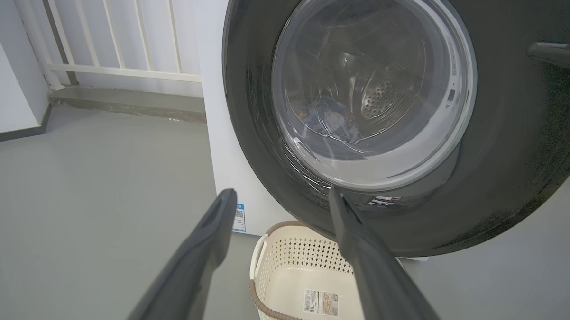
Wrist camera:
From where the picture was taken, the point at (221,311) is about 501 millimetres away.
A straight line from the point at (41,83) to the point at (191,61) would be 938 millimetres long.
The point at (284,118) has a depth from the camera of 456 millimetres.
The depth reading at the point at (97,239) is 640 millimetres.
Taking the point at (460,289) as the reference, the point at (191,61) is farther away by 609 millimetres.
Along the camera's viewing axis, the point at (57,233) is 652 millimetres out.
